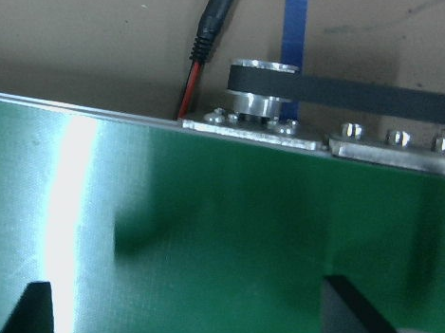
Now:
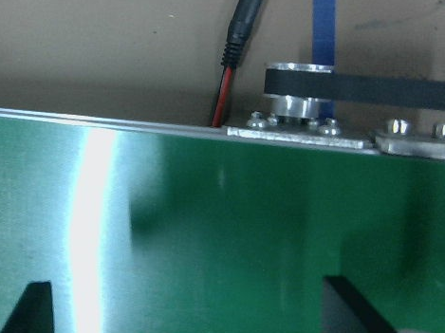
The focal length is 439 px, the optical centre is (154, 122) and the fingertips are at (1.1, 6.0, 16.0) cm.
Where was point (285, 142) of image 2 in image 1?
[238, 138]
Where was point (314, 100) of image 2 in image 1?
[275, 99]
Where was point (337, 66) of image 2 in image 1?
[304, 68]
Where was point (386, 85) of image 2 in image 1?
[349, 90]
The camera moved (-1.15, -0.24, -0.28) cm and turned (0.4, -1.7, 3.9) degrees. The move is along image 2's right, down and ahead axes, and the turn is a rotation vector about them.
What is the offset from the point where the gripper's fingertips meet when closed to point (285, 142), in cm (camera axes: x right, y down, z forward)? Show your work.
Match in image 1: (238, 138)
Lens distortion: small
With the camera's turn undone = (238, 138) rotated by (-0.4, 1.7, -3.9) degrees = (253, 135)
Disparity in x = 253 - 285 = -32 px
Pixels from centre = 253 - 154 = 99 px
Depth = (focal length * move right - pixels from centre * move ahead) / disparity = (439 * (-1.15) - 99 * (-0.28)) / (-32) = (-504.85 - (-27.72)) / (-32) = -477.13 / (-32) = 14.9 cm
Right of the camera = (x - centre x) * depth / focal length = (285 - 154) * 14.9 / 439 = 4.4 cm
Down from the camera = (y - centre y) * depth / focal length = (142 - 122) * 14.9 / 439 = 0.7 cm
Offset = (right, down, depth) - fingertips = (4.4, 0.7, 14.9) - (1.1, 6.0, 16.0) = (3.3, -5.3, -1.1) cm
Is that point where the fingertips would close? no
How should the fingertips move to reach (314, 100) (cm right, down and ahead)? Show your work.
Match in image 1: (275, 99)
Lens distortion: small
With the camera's turn undone = (275, 99) rotated by (-0.4, 1.7, -3.9) degrees = (287, 93)
Disparity in x = 287 - 314 = -27 px
Pixels from centre = 287 - 154 = 133 px
Depth = (focal length * move right - pixels from centre * move ahead) / disparity = (439 * (-1.15) - 133 * (-0.28)) / (-27) = (-504.85 - (-37.24)) / (-27) = -467.61 / (-27) = 17.3 cm
Right of the camera = (x - centre x) * depth / focal length = (314 - 154) * 17.3 / 439 = 6.3 cm
Down from the camera = (y - centre y) * depth / focal length = (100 - 122) * 17.3 / 439 = -0.9 cm
Offset = (right, down, depth) - fingertips = (6.3, -0.9, 17.3) - (1.1, 6.0, 16.0) = (5.2, -6.9, 1.3) cm
Is that point where the fingertips would close? no
